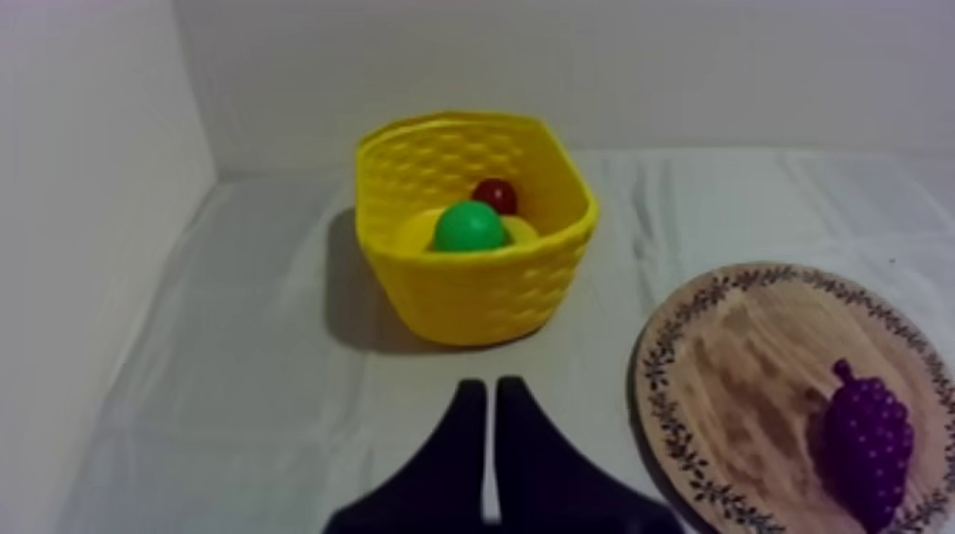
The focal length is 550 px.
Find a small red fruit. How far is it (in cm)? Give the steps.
Location: (495, 193)
Edges: (479, 185), (517, 205)
Size in the image = sqrt((517 - 479)^2 + (205 - 185)^2) = 43 px
Physical size: about 4.5 cm
Depth = focal length * physical size / size in the image = 550 * 4.5 / 43 = 57.6 cm
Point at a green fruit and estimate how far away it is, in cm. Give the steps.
Location: (469, 230)
Edges: (436, 225), (502, 225)
Size in the image = 502 - 436 = 66 px
Physical size: about 6.1 cm
Depth = focal length * physical size / size in the image = 550 * 6.1 / 66 = 50.8 cm
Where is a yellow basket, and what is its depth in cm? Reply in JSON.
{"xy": [472, 297], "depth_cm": 42.4}
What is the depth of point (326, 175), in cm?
70.9
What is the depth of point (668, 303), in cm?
48.5
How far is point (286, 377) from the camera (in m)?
0.455
